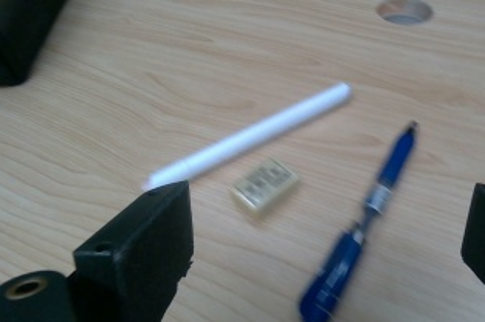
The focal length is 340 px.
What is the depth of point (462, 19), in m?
0.292
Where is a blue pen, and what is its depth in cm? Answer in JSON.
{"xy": [323, 294], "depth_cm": 14.9}
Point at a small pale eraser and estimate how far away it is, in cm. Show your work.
Location: (259, 189)
Edges: (241, 204), (288, 168)
Size in the image = √((288 - 241)² + (204 - 168)²) = 59 px
Real size ≈ 3.2 cm
Distance from the camera = focal length · real size / size in the image = 340 · 3.2 / 59 = 18.4 cm
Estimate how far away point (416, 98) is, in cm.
23.4
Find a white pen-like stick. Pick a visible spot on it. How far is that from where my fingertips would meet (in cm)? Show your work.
Where the fingertips would meet: at (320, 205), depth ≈ 11.2 cm
White pen-like stick: at (191, 166), depth ≈ 19.5 cm
Ahead = object depth - fingertip depth = 19.5 - 11.2 = 8.3 cm
Right of the fingertips ≈ -6.8 cm
Down from the fingertips ≈ -1.8 cm
Total distance = √(ahead² + right² + down²) = √(8.3² + (-6.8)² + (-1.8)²) = 10.9 cm
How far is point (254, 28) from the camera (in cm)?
29.7
